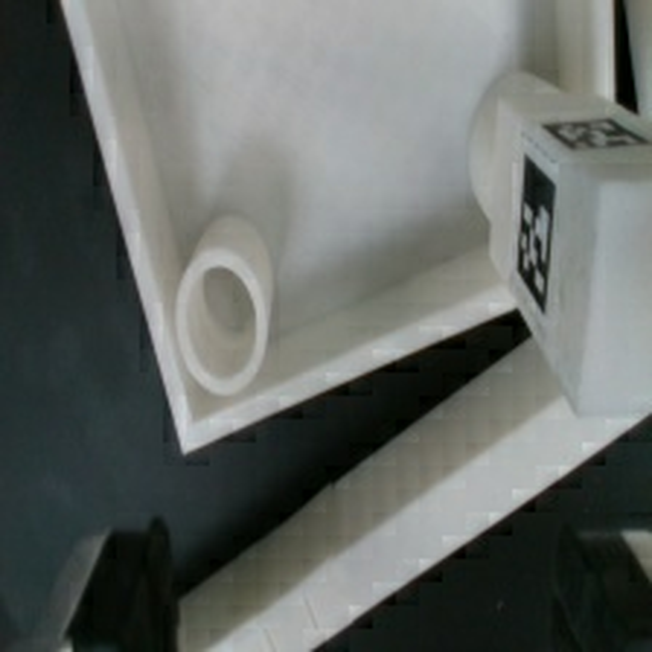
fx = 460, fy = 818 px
the empty screw socket near <228, 304> depth from viewpoint ... 193mm.
sensor-to-spot at pixel <286, 458> distance ... 217mm.
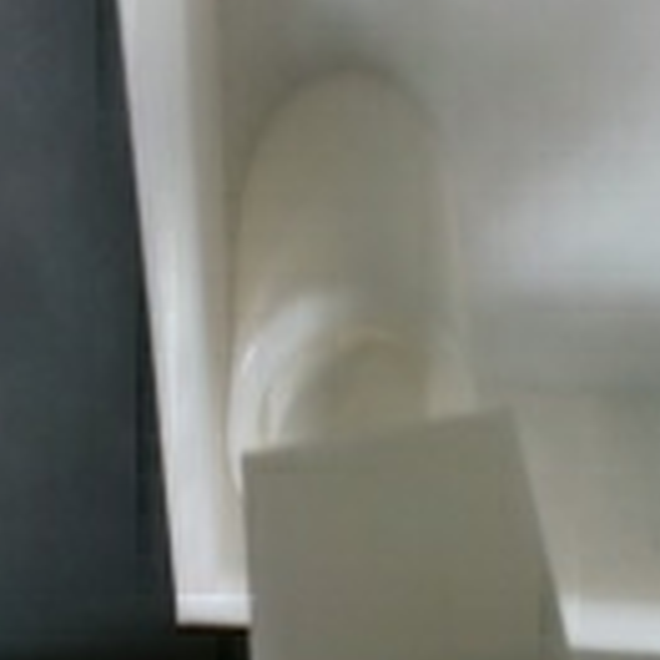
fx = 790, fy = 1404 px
the slab near <591, 133> depth from viewpoint ... 120mm.
sensor-to-spot at pixel <410, 602> distance ... 76mm.
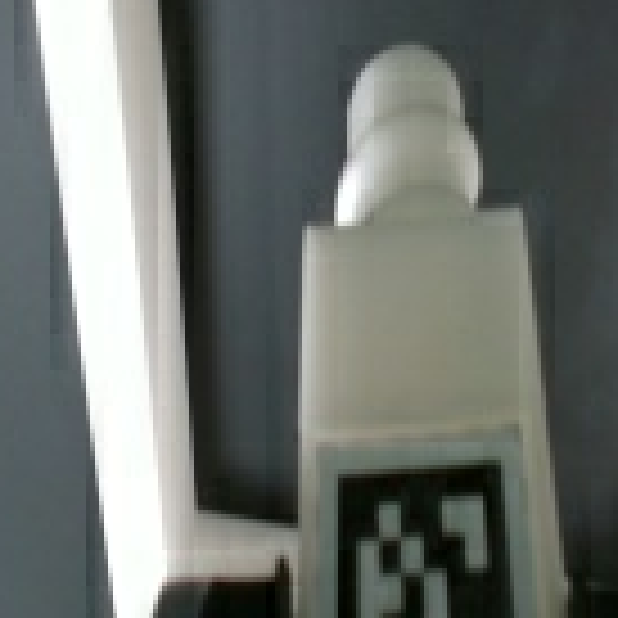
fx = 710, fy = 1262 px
the spot at pixel <615, 570> depth from viewpoint ... 260mm.
sensor-to-spot at pixel <218, 178> distance ... 233mm.
